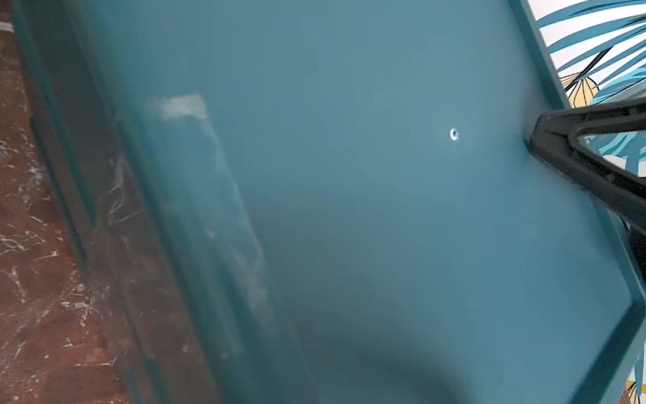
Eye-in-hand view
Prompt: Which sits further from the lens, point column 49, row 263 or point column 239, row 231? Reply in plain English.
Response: Ranking point column 239, row 231 and point column 49, row 263 by depth, the farther comes out as point column 49, row 263.

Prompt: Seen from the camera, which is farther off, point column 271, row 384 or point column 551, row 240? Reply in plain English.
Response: Out of point column 271, row 384 and point column 551, row 240, the one further from the camera is point column 551, row 240.

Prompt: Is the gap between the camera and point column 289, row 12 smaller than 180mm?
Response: Yep

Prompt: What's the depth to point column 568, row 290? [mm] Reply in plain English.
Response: From the viewpoint of this photo, point column 568, row 290 is 142mm away.

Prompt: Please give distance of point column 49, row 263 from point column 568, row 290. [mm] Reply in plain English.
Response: The real-world distance between point column 49, row 263 and point column 568, row 290 is approximately 285mm.

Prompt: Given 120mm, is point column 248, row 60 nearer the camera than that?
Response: Yep

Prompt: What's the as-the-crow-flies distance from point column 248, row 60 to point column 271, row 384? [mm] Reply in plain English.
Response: The direct distance between point column 248, row 60 and point column 271, row 384 works out to 66mm.

